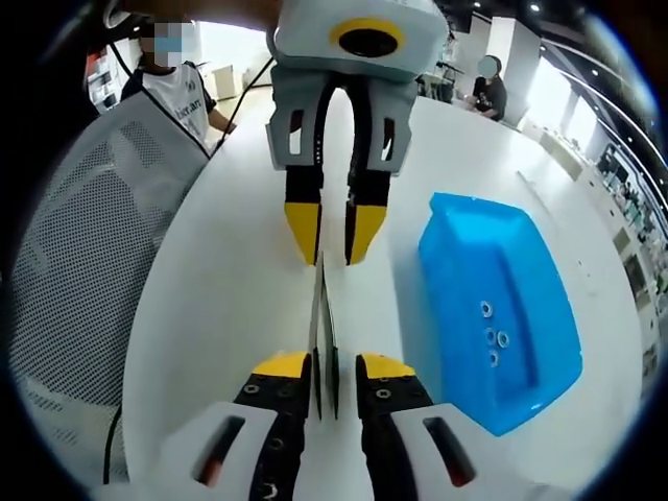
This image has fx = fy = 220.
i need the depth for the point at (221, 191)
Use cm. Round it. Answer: 22 cm.
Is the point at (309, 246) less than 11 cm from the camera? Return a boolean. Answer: False
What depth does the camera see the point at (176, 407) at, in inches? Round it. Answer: 4 in.
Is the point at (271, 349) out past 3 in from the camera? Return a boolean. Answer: True
